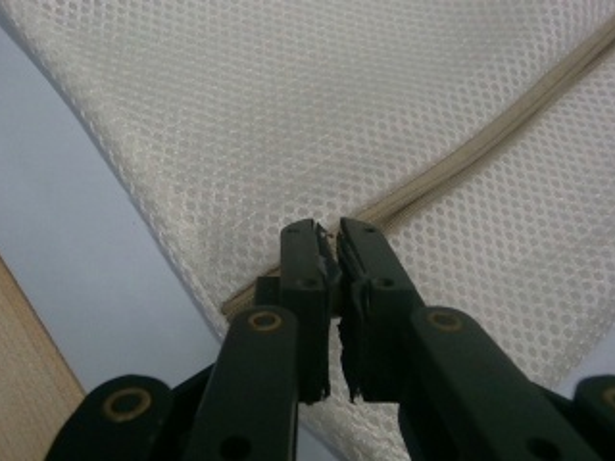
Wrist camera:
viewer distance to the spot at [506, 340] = 10.4 cm
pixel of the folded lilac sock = not found
